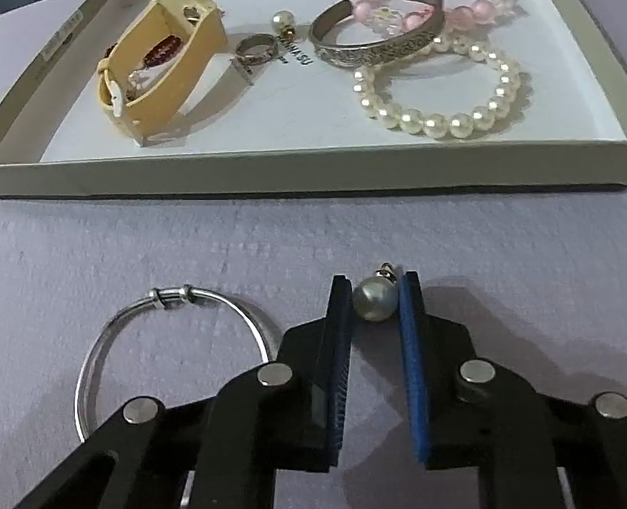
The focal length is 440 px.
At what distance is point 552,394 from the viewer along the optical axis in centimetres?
10.8

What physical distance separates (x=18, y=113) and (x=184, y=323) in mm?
167

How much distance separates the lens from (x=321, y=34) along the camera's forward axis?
0.669 ft

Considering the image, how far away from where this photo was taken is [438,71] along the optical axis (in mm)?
178

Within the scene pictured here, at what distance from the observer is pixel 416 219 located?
0.145 metres

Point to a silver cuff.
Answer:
(376, 40)

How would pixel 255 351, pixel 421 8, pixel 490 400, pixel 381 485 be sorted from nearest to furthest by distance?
pixel 490 400 < pixel 381 485 < pixel 255 351 < pixel 421 8

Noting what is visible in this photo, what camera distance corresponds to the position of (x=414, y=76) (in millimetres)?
178

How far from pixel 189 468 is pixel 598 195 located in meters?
0.152

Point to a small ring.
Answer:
(256,49)

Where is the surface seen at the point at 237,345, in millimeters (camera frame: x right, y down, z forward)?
(-24, 28, 134)

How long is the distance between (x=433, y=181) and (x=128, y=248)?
0.115 m

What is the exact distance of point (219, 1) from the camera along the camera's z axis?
24.6cm

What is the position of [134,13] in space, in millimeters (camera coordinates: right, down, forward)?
(-135, -164, 263)

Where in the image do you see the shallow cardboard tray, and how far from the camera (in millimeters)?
[304,171], 141 millimeters

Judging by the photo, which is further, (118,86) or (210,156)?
(118,86)

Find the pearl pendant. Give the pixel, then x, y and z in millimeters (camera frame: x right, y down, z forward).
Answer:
(374,299), at (17, 13, 122)

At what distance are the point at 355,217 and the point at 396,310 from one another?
0.120 feet

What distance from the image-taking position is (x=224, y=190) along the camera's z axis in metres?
0.155

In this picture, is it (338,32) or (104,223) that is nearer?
(104,223)

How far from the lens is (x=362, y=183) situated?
5.63 inches

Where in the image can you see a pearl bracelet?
(440, 100)

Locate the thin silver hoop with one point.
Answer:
(161, 343)
